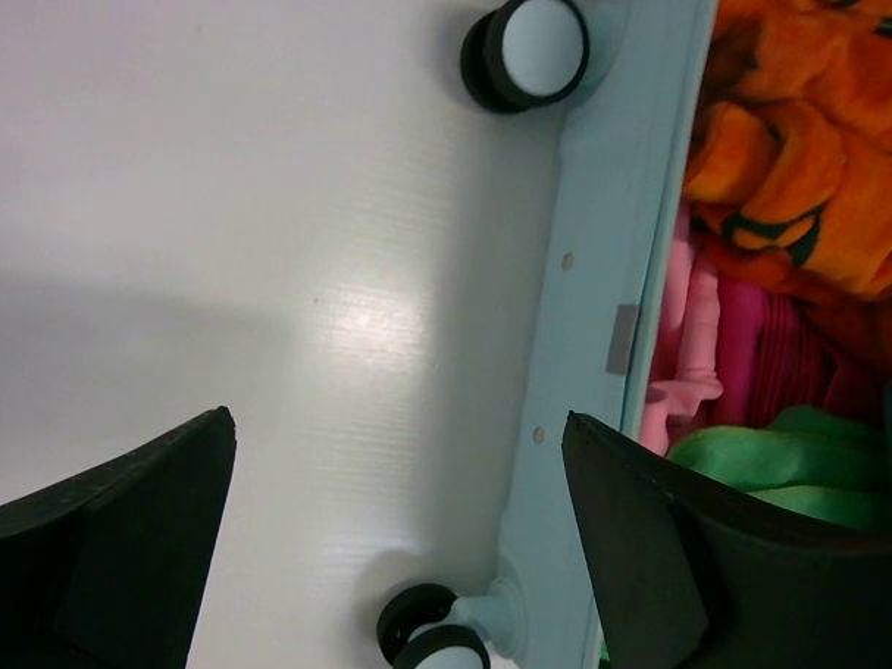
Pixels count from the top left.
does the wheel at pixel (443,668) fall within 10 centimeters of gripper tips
No.
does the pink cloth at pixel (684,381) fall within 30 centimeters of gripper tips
Yes.
